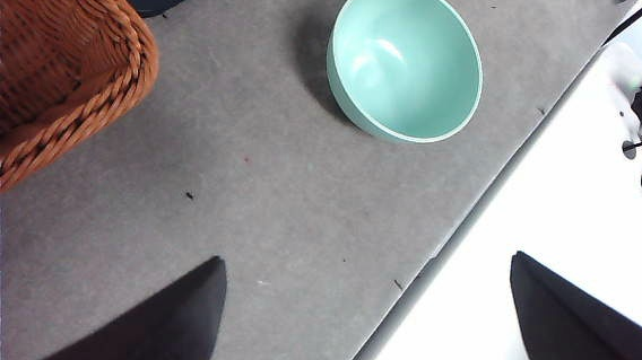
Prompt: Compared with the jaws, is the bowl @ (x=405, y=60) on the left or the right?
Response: right

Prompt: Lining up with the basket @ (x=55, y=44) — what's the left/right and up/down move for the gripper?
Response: left by 18.4 cm, up by 2.1 cm

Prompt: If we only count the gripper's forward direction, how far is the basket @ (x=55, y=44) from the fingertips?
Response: roughly 19.8 cm

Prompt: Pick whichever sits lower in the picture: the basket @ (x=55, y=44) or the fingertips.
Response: the fingertips

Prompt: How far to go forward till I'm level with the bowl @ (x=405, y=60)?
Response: roughly 30.8 cm

